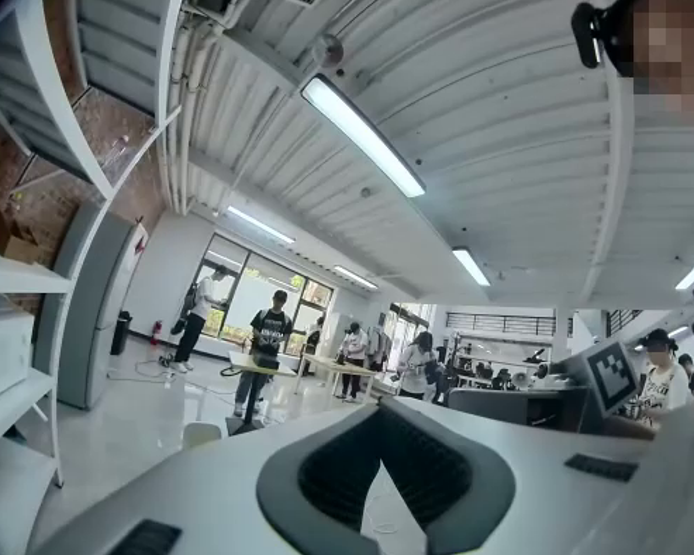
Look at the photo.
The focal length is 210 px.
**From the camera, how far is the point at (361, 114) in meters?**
roughly 1.18 m

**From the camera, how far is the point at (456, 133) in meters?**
roughly 1.38 m

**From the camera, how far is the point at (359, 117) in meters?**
roughly 1.19 m

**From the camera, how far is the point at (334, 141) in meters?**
roughly 1.90 m

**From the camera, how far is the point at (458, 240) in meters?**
roughly 2.67 m

